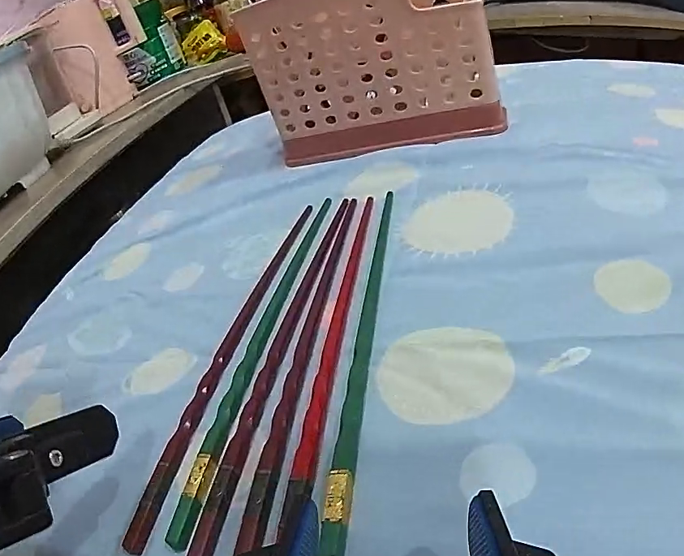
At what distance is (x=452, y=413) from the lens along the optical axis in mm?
169

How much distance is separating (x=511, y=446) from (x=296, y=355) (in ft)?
0.336

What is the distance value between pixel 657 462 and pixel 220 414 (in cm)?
16.9

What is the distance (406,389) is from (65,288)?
1.113ft

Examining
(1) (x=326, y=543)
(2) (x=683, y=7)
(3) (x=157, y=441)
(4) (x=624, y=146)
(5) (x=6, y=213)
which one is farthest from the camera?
(2) (x=683, y=7)

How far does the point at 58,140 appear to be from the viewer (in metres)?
0.618

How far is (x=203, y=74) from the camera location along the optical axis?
73.4 centimetres

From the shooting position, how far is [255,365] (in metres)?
0.225

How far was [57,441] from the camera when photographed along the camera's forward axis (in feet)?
0.438

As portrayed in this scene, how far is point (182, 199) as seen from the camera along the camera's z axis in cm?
45.2

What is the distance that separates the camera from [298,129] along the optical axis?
405mm

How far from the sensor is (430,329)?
0.682ft

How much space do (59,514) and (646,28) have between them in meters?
0.896

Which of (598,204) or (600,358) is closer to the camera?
(600,358)

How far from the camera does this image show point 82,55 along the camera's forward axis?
730 millimetres

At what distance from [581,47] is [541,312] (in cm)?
74.8

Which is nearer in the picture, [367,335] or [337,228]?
[367,335]

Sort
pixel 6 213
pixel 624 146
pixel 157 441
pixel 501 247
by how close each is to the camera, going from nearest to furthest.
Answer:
1. pixel 157 441
2. pixel 501 247
3. pixel 624 146
4. pixel 6 213

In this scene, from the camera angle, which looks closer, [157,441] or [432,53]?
[157,441]

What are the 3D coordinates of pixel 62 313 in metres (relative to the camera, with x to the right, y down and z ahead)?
(-0.222, 0.017, 0.355)

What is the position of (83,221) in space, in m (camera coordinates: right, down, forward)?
(-0.383, -0.101, 0.678)

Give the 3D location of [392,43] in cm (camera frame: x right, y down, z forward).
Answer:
(3.2, -17.3, 33.8)

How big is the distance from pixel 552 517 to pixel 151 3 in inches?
42.33
